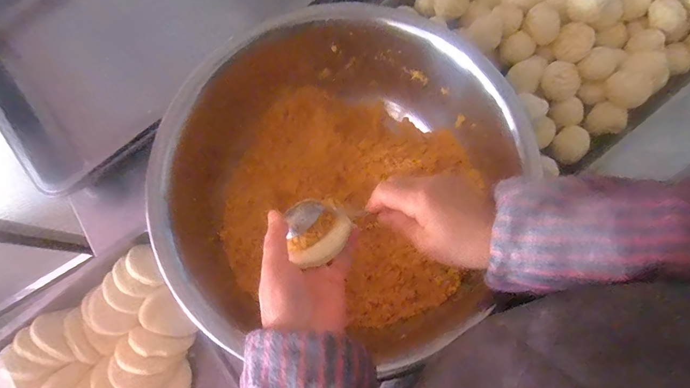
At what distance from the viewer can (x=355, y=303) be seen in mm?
470

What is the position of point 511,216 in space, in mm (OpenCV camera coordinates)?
(128, 18, 278)

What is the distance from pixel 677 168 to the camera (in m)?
0.55

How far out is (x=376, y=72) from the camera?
51.8 cm

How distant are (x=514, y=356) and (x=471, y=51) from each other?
1.084 ft

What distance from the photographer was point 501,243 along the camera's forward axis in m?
0.28

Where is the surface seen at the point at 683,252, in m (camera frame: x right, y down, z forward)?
(0.235, 0.041, 0.249)

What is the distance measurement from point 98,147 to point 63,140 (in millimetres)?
47

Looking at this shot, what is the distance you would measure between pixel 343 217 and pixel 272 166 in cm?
18.7

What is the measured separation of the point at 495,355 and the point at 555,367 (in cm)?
4.7

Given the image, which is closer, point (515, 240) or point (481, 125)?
point (515, 240)

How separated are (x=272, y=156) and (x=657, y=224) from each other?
429 millimetres

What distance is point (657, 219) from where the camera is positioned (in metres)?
0.26

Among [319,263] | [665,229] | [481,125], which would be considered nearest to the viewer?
[665,229]

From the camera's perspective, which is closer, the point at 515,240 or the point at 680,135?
the point at 515,240

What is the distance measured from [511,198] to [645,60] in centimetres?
38.2

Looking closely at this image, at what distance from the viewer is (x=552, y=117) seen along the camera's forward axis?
0.50 m

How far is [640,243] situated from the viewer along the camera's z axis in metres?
0.26

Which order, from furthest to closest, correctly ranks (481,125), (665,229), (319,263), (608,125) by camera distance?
(608,125)
(481,125)
(319,263)
(665,229)

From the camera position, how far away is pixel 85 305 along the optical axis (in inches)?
18.11

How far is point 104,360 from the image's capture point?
457 millimetres

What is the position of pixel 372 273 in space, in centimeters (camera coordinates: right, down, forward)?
(3.7, 10.7, 48.8)

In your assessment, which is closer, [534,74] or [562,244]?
[562,244]
